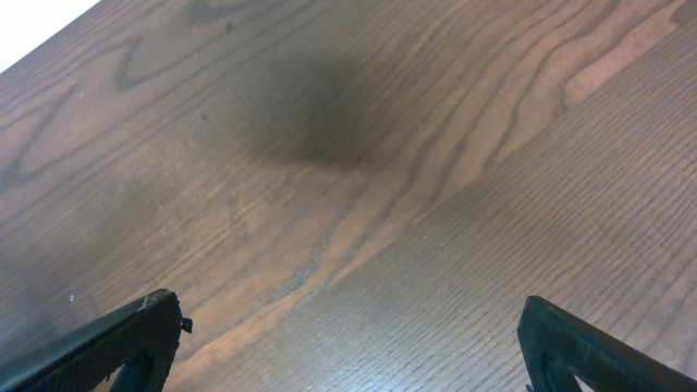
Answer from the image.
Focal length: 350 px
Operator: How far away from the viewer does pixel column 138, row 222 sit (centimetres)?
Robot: 29.2cm
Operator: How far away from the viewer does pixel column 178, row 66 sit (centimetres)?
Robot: 31.5cm
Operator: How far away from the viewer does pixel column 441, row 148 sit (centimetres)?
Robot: 27.1cm
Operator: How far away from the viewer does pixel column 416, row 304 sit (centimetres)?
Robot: 25.2cm
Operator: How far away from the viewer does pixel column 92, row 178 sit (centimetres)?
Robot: 30.6cm
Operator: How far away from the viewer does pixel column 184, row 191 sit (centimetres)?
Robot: 29.2cm
